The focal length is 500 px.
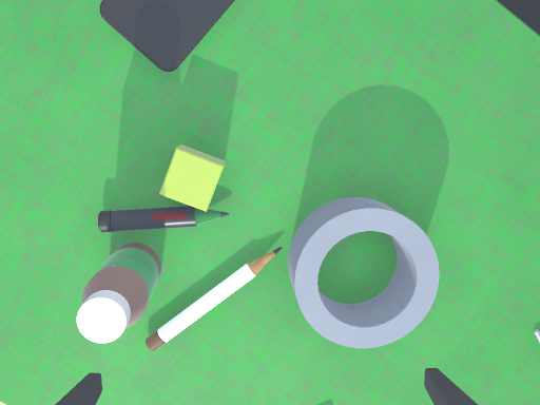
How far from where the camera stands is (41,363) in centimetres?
42.2

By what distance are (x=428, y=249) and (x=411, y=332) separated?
4.00 inches

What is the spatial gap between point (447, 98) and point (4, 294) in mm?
393

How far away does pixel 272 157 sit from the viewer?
40.5cm

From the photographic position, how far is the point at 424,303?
384mm

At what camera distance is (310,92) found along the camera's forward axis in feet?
1.303

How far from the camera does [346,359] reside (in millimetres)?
441

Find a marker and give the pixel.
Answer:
(155, 218)

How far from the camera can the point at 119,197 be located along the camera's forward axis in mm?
402

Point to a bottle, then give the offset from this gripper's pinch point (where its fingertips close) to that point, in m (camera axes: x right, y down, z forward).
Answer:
(118, 292), offset (-0.095, 0.009, 0.184)

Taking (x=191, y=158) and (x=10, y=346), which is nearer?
(x=191, y=158)

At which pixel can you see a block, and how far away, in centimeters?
[192, 177], 36.6 centimeters

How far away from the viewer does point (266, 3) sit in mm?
383

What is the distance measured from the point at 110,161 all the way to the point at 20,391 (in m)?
0.212

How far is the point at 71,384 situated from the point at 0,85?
0.250 m

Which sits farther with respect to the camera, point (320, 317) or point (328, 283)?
point (328, 283)

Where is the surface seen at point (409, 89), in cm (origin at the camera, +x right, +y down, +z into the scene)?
(11.2, -9.1, 40.2)

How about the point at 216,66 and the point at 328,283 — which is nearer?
the point at 216,66

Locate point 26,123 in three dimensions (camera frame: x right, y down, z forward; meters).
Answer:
(-0.187, -0.060, 0.387)

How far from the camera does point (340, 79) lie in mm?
397
